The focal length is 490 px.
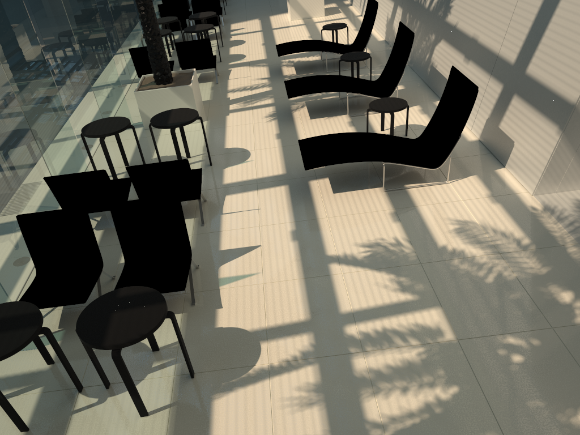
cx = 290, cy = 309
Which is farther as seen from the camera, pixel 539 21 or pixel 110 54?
pixel 110 54

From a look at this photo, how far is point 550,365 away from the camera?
3.95 meters

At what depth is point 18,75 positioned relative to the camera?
5711 mm

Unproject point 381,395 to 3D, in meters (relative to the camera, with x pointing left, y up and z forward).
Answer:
(-0.72, -0.68, 3.89)

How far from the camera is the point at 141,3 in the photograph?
7911 mm

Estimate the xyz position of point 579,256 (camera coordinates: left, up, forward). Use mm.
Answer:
(-2903, 532, 4949)

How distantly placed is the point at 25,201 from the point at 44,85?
4.57ft

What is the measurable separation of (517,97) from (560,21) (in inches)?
36.8

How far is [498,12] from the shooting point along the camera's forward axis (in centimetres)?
678

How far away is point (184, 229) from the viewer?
5.05 m

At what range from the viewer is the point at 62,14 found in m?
7.58

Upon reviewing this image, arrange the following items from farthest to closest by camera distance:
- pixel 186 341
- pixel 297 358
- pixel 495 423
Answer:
pixel 186 341, pixel 297 358, pixel 495 423

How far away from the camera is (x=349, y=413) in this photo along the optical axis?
12.4 feet

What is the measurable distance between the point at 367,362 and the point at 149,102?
6.69 metres

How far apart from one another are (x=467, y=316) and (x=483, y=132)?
385cm

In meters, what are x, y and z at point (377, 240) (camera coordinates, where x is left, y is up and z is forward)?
(-0.98, 0.77, 5.50)

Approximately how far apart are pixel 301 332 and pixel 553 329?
2174 mm

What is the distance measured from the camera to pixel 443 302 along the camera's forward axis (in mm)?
4628

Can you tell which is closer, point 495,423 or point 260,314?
point 495,423

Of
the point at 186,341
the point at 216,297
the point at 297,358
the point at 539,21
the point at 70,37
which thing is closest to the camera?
the point at 297,358

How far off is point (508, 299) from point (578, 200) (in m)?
2.10

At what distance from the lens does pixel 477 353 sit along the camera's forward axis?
412cm

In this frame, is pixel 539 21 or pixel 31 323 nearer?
pixel 31 323
